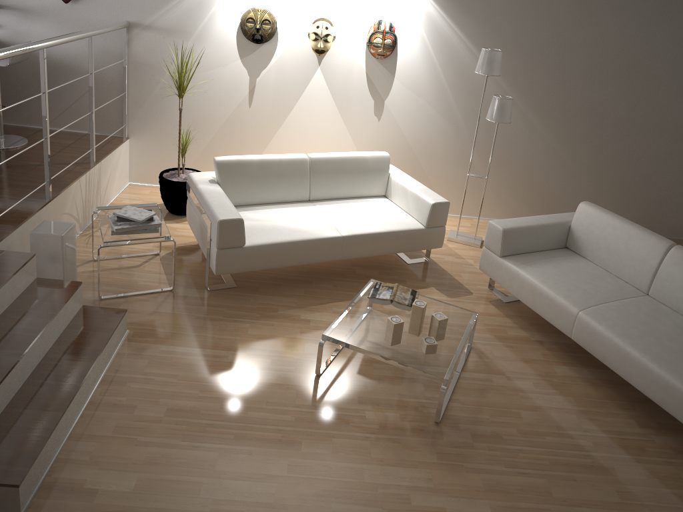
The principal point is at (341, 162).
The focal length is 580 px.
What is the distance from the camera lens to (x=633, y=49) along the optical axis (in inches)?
204

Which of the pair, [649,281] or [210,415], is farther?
[649,281]

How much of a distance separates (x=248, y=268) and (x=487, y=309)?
1.68m

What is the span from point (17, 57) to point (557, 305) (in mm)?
4324

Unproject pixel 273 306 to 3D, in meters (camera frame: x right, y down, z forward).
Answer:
(-0.44, 0.93, 3.80)

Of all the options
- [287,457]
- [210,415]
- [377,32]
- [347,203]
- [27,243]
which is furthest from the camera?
[377,32]

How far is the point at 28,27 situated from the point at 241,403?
3900 mm

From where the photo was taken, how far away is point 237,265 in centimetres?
375

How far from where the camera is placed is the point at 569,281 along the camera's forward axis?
373cm

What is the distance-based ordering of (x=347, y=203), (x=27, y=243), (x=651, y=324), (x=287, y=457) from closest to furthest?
(x=287, y=457), (x=651, y=324), (x=27, y=243), (x=347, y=203)

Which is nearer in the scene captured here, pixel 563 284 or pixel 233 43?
pixel 563 284

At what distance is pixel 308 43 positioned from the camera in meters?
5.14

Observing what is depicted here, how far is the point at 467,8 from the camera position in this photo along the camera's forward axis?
507cm

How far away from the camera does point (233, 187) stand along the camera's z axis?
4.24m

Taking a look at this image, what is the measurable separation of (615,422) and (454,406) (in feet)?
2.84

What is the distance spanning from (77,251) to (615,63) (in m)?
4.72

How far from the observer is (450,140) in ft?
17.8

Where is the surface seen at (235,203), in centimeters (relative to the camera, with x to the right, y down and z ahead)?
(-77, 30, 428)

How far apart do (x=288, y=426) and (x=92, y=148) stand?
111 inches

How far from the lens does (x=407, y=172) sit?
552 centimetres

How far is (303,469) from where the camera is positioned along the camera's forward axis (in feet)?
8.47

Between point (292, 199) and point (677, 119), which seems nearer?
point (292, 199)

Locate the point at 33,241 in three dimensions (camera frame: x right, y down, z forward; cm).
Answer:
(-178, 45, 339)
